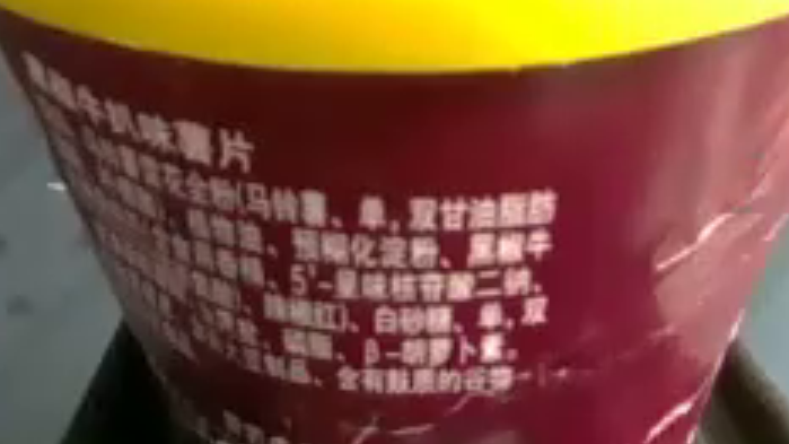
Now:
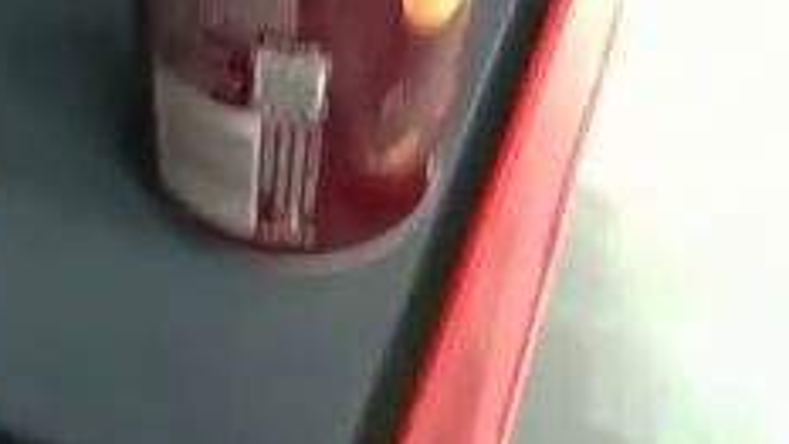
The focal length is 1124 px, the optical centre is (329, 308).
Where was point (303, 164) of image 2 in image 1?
moved
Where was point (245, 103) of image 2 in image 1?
moved
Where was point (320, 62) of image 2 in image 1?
moved
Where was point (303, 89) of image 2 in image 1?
moved
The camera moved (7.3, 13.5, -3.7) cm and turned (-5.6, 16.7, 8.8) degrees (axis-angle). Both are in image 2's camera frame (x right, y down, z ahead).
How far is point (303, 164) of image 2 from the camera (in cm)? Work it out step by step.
Match in image 1: it moved, so can't triangulate
Depth by eye ≈ 21.0 cm
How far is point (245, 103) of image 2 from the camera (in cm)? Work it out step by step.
Match in image 1: it moved, so can't triangulate
Depth by eye ≈ 19.9 cm
